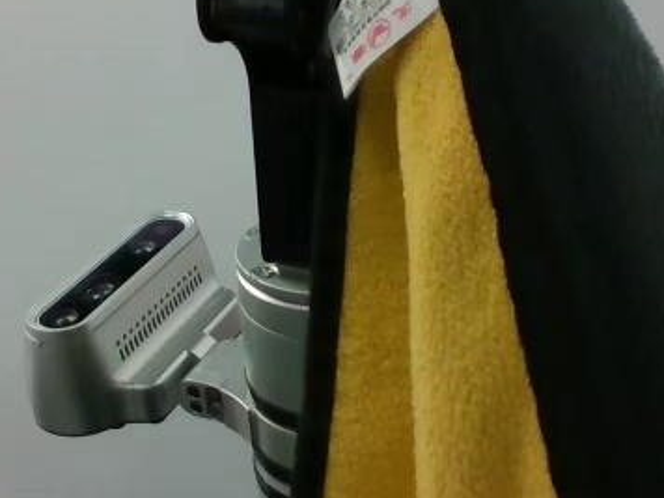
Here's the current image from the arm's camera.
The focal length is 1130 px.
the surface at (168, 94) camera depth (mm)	725
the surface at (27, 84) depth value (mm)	733
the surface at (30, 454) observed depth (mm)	708
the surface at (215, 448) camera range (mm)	700
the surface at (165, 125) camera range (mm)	723
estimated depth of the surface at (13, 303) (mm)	720
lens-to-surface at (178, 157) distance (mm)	721
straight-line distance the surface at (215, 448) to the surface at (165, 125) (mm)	208
